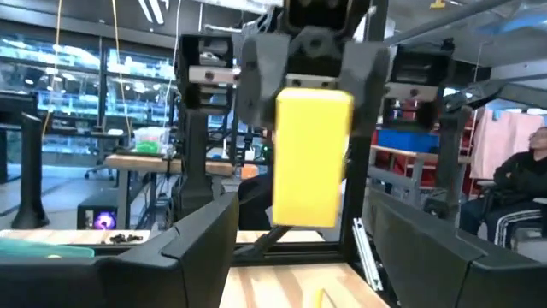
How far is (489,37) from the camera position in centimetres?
396.2

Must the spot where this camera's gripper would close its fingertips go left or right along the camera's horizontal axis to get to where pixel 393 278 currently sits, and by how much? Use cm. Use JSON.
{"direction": "right", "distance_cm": 2.6}

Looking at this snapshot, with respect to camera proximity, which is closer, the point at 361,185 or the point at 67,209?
the point at 361,185

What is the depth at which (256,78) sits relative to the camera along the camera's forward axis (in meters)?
0.174

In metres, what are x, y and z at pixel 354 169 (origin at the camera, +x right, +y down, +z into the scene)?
(0.168, 0.028, 0.594)

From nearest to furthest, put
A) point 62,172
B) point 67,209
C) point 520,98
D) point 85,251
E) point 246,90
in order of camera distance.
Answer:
point 246,90
point 85,251
point 520,98
point 67,209
point 62,172

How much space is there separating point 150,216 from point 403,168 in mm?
2602

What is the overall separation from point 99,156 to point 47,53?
1.538 metres

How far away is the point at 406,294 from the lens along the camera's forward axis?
0.078 meters

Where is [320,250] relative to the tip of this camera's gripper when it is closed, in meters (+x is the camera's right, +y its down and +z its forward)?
(0.093, 0.199, 0.536)

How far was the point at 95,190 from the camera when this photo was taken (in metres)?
3.392

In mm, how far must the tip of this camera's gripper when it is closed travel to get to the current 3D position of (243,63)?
111

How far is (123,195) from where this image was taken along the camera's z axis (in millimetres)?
1770

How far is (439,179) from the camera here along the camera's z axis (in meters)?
0.738

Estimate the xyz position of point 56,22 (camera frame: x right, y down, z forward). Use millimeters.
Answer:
(-2943, -1800, 3679)

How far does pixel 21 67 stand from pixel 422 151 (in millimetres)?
4968

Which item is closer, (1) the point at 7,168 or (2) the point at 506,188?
(2) the point at 506,188

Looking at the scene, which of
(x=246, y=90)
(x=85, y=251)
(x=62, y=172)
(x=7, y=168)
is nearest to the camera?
(x=246, y=90)

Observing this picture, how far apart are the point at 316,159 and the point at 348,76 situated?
66 mm

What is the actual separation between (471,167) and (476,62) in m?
2.295

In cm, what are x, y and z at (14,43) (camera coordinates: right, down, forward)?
(-343.4, -148.9, 360.3)

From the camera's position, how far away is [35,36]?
12.011 feet

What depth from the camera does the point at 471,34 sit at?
3939 millimetres

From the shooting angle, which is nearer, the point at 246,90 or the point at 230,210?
the point at 230,210

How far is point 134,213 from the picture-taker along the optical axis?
2.369 meters

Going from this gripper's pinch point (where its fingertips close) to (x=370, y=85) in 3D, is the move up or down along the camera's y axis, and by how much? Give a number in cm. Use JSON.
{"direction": "up", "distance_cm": 6.2}

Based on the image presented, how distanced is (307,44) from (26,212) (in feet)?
10.069
